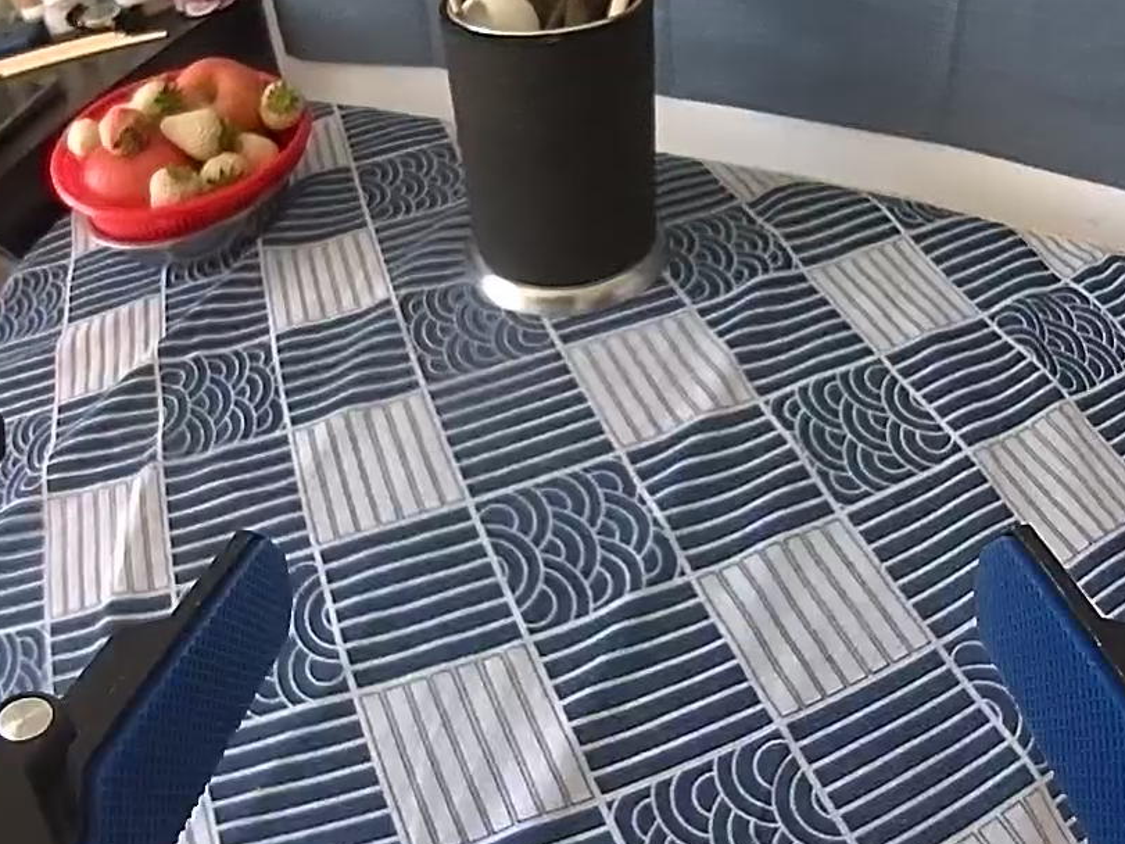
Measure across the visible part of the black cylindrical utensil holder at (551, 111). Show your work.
Physical span ≈ 9.7 cm
Opposite edges: (464, 167), (653, 140)
Span in the image = √((653 - 464)² + (167 - 140)²) = 191 px
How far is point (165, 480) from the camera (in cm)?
37.8
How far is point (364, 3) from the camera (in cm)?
66.5
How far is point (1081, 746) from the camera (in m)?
0.077
